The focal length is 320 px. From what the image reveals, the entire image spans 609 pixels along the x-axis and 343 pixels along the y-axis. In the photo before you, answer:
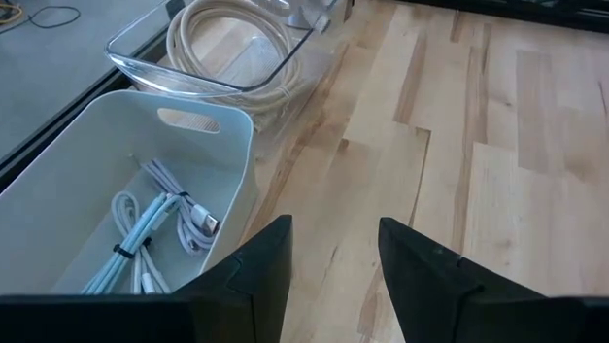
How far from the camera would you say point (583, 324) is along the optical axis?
0.115ft

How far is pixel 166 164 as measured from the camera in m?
0.306

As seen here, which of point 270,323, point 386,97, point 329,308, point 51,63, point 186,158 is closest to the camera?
point 270,323

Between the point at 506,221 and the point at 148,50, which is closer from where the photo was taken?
the point at 506,221

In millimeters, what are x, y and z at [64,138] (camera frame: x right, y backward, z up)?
(-177, -232, 24)

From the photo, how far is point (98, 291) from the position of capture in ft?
0.712

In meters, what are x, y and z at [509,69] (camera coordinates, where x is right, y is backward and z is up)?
(0.262, -0.398, 0.131)

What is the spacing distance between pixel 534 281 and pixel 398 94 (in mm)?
231

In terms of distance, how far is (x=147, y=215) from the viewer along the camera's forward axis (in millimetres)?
245

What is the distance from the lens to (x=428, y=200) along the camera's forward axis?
0.285 metres

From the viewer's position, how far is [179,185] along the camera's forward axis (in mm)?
285

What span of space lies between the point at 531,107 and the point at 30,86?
2.266 metres

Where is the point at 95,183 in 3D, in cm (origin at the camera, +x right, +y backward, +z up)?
(-17.5, -26.2, -1.0)

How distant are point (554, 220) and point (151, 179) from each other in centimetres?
36.6

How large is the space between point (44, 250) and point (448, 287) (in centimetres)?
27.9

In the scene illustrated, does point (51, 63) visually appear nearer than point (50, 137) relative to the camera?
No

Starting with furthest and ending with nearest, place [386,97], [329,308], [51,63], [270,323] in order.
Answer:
[51,63] → [386,97] → [329,308] → [270,323]

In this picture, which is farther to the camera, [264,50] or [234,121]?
[264,50]

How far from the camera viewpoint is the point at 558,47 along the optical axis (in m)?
0.425

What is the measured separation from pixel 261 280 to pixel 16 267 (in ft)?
0.799

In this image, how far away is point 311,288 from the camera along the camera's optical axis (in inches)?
9.47

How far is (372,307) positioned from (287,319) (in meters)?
0.063

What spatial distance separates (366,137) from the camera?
333 millimetres
